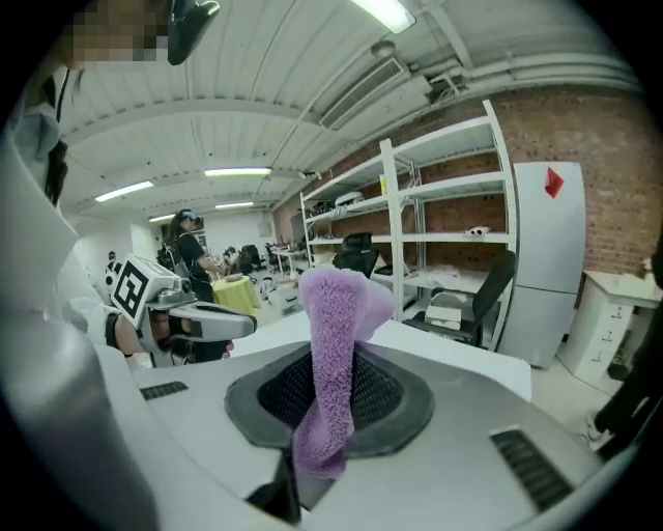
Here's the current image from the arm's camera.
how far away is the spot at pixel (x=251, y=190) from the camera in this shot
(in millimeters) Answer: 4343 millimeters
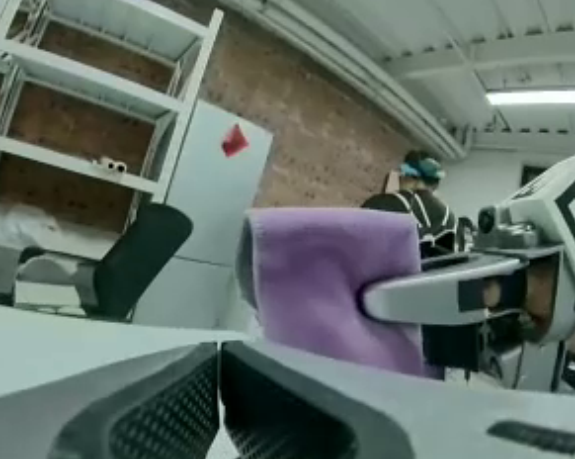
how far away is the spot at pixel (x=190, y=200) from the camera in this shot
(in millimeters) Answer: 1528 millimeters
